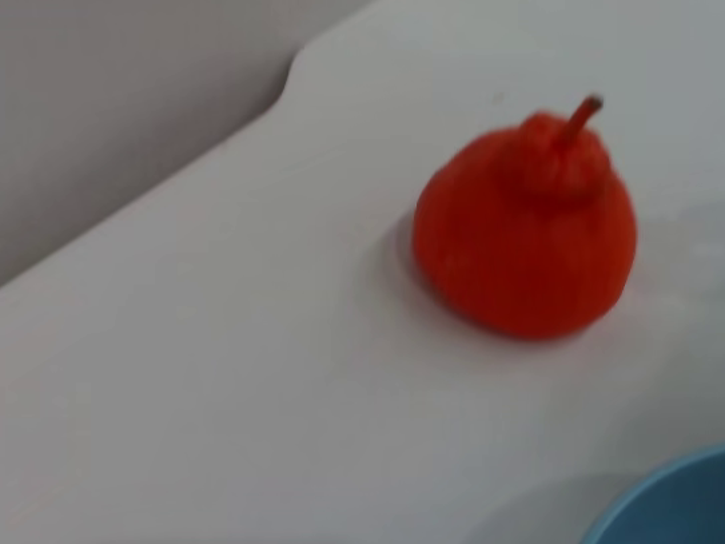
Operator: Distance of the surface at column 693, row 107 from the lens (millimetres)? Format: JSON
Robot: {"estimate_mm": 417}
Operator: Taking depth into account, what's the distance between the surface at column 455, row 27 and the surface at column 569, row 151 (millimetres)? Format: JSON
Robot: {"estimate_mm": 196}
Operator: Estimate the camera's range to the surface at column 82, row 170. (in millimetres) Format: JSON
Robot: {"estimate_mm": 354}
